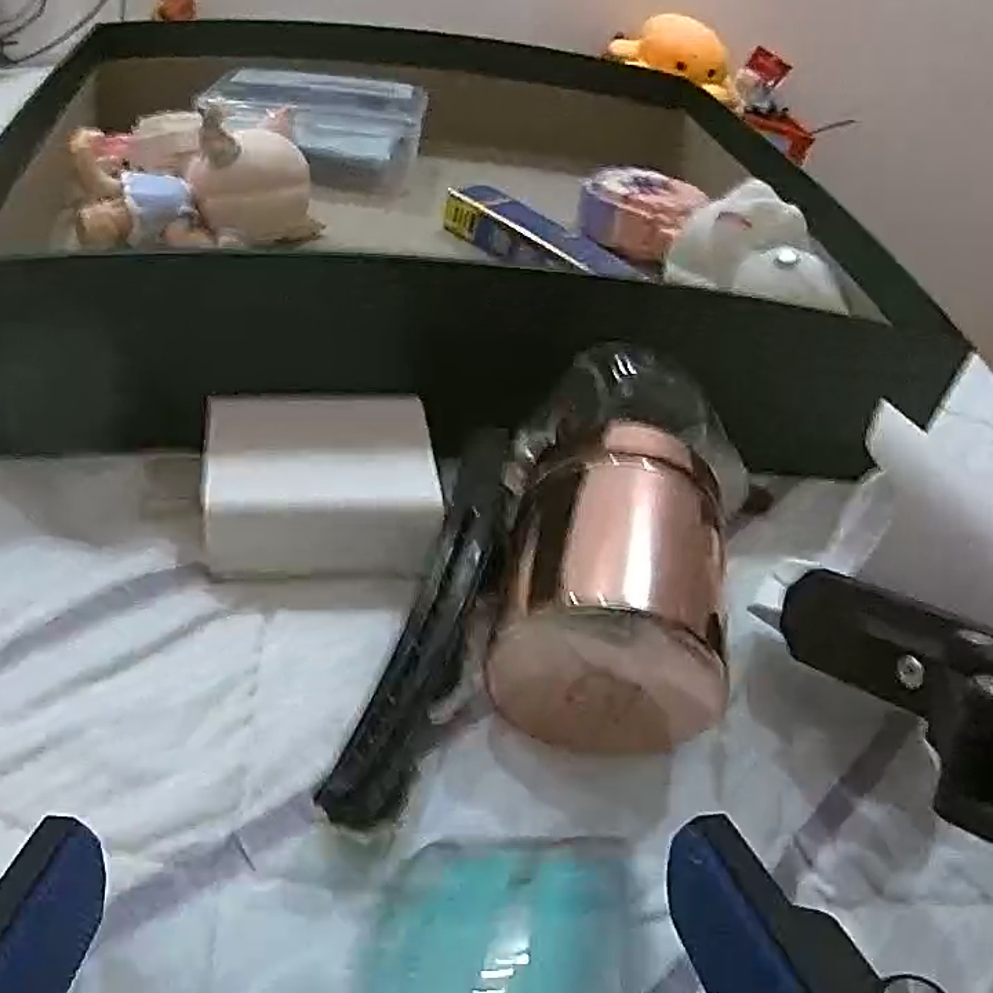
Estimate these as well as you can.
Report the depth value at the dark tray seen at <57, 352>. Answer: Looks like 17.5 cm.
Before I do anything, I need to know how wide the white box seen at <302, 483> is. Answer: It measures about 4.9 cm.
